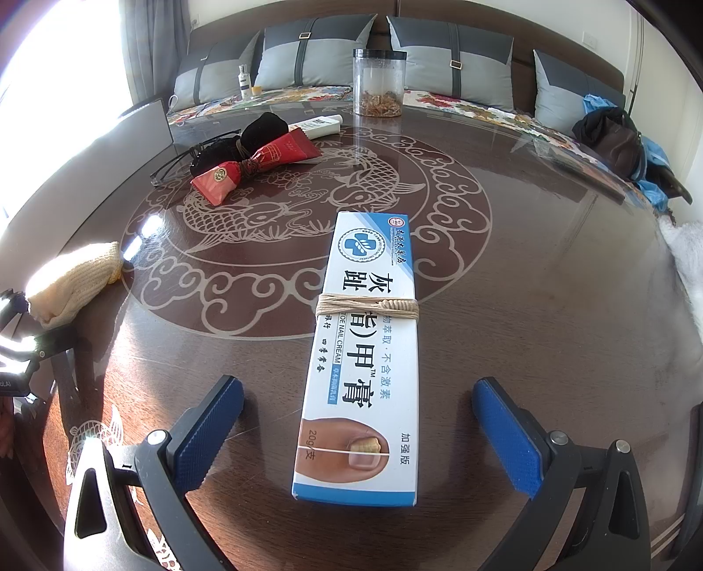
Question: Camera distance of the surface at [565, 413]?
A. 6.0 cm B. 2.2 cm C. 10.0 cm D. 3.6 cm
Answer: C. 10.0 cm

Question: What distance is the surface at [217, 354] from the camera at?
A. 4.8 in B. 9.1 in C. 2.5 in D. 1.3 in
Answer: A. 4.8 in

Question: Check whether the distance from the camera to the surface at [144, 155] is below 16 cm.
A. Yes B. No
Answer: B. No

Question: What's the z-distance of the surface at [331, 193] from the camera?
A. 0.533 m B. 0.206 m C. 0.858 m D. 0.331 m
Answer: B. 0.206 m

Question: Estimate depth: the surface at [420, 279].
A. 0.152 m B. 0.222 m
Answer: A. 0.152 m

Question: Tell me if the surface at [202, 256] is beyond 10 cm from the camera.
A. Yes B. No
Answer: A. Yes

